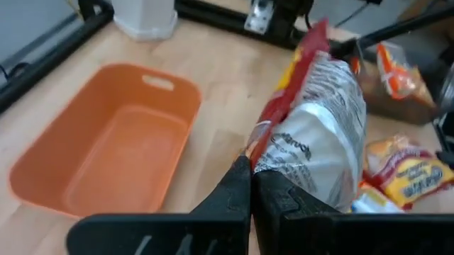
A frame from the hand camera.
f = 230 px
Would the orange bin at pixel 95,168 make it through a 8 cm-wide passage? nope
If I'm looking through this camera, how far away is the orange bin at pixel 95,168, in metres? It's about 0.300 m away.
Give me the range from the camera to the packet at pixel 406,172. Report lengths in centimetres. Roughly 34.1 cm.
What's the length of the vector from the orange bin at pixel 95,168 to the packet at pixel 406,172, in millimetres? ~444 mm
